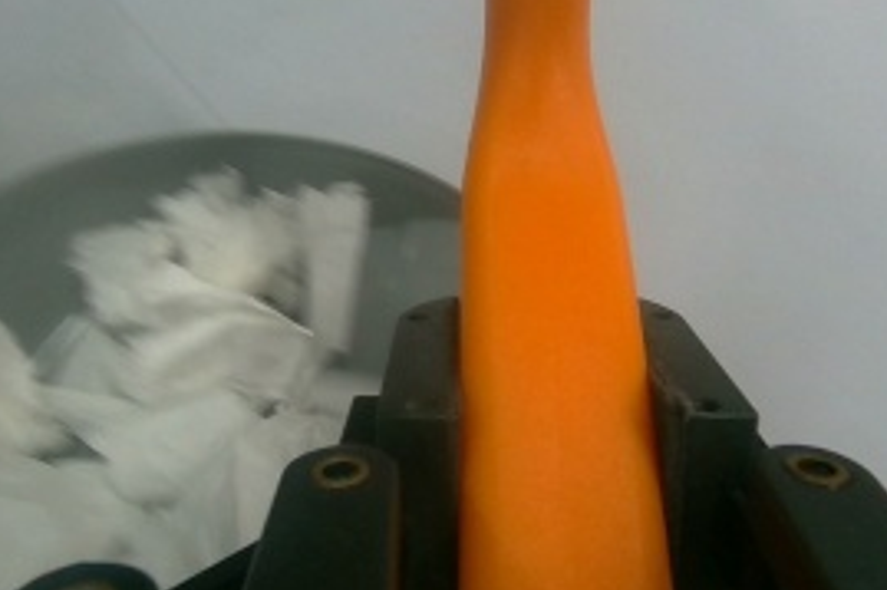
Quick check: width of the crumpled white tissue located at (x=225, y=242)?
3.6 cm
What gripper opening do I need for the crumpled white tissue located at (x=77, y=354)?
2.4 cm
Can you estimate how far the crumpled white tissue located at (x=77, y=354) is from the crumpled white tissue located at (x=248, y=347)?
4.8 cm
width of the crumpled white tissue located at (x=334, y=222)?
1.6 cm
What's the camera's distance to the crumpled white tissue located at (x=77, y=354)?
20.3 cm
